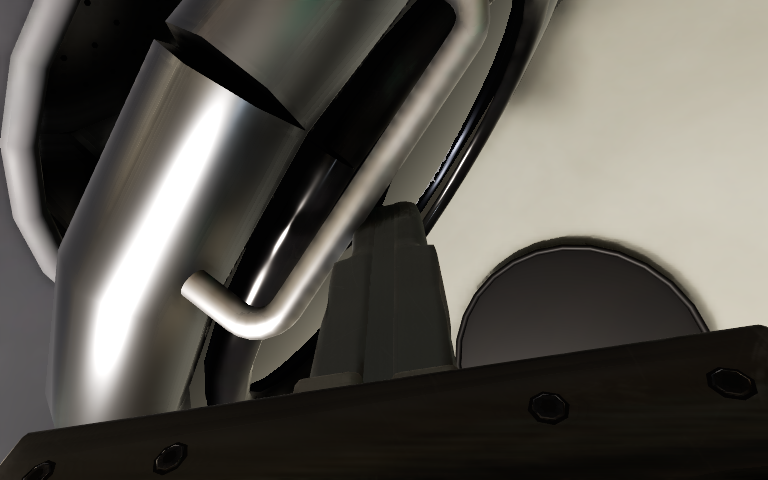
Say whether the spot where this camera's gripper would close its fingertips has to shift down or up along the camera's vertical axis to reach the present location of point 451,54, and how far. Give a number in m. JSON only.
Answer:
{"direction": "up", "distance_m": 0.050}

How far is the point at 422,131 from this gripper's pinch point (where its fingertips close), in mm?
35

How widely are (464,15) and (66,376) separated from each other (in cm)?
17.9

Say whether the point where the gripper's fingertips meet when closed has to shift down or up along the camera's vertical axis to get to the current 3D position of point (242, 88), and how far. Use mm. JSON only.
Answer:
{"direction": "up", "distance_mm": 47}

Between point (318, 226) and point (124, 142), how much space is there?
0.079 metres

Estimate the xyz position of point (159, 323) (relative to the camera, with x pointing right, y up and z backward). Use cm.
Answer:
(-7.4, -2.8, -15.3)

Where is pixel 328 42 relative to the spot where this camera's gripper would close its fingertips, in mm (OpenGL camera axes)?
(-19, 56, 14)

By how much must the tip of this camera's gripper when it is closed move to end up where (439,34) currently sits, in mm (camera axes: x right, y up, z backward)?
(20, 82, -40)

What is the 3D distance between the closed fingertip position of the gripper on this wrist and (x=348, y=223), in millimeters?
22

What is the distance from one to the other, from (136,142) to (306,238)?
7.6 centimetres

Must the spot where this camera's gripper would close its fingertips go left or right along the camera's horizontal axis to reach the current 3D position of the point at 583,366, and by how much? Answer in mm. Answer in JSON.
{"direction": "right", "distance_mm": 23}

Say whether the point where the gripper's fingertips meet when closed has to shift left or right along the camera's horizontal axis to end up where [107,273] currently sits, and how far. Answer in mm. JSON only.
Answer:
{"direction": "left", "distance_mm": 88}

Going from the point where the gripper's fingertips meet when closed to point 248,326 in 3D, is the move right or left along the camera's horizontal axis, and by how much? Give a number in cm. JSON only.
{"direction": "left", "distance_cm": 4.3}

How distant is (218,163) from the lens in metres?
0.135

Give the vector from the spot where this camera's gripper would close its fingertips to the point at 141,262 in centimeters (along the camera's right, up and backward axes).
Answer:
(-7.7, -1.0, 1.1)

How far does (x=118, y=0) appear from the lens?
73.7cm

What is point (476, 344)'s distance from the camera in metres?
0.710

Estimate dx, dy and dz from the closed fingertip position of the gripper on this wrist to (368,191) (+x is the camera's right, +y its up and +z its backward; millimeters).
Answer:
(-7, 11, 18)

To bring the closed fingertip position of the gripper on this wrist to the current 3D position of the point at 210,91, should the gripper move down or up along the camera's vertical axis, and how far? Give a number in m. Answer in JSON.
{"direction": "up", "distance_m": 0.038}

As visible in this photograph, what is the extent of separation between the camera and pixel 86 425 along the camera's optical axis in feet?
0.238
